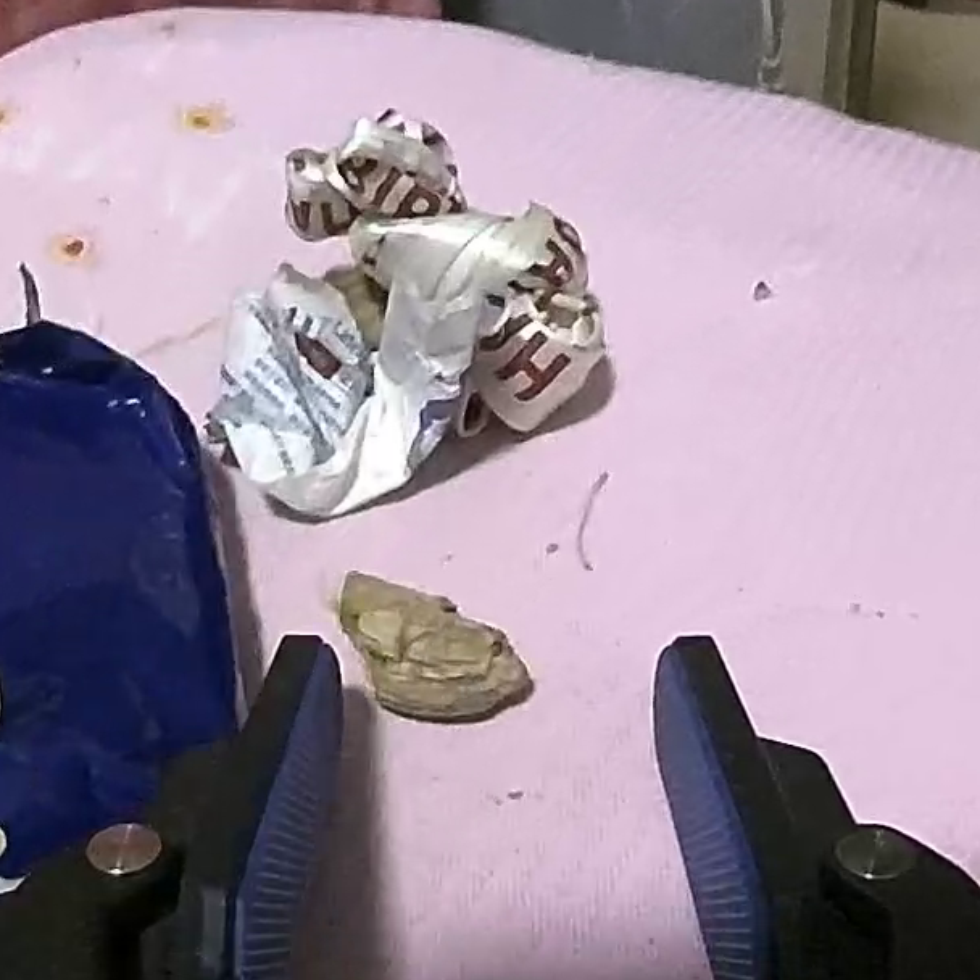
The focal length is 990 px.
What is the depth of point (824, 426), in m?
0.150
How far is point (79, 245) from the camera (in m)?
0.211
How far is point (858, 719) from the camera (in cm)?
11.5
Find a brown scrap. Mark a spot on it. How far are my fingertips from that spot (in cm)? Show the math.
Where the fingertips would meet: pixel (491, 681), depth ≈ 12.9 cm
Brown scrap: pixel (439, 632), depth ≈ 13.0 cm
Forward = object depth - fingertip depth = 13.0 - 12.9 = 0.1 cm
Right of the fingertips ≈ -0.7 cm
Down from the fingertips ≈ -0.6 cm
Total distance = √(forward² + right² + down²) = √(0.1² + (-0.7)² + (-0.6)²) = 0.9 cm
